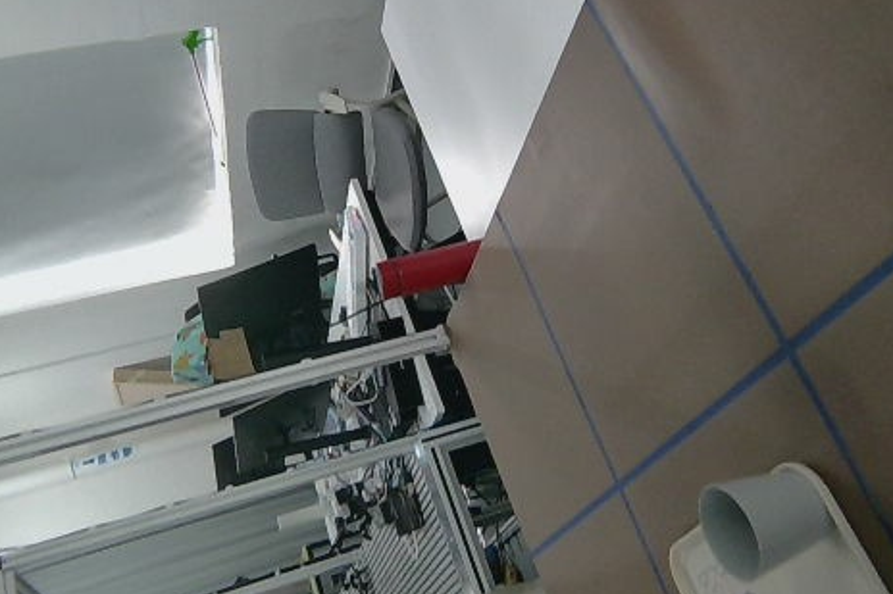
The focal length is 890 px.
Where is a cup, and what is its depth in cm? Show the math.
Location: (759, 519)
Endpoints: (708, 543), (817, 489)
Apparent size = √((817 − 708)² + (543 − 489)²) = 122 px
Physical size ≈ 10.2 cm
Distance = focal length × physical size ÷ apparent size = 890 × 10.2 ÷ 122 = 74.4 cm
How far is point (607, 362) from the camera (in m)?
1.014
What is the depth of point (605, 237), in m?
0.964
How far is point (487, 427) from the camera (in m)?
1.429
